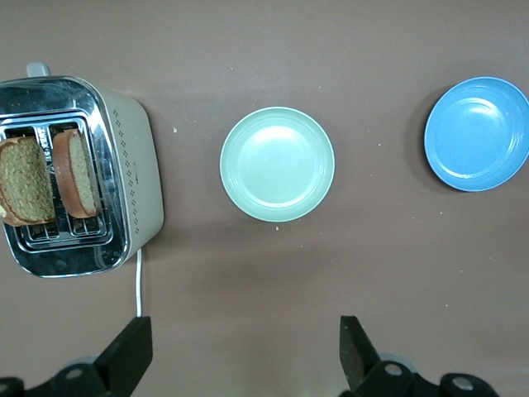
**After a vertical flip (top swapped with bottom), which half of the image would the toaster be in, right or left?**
left

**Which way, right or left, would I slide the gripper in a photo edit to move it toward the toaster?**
left

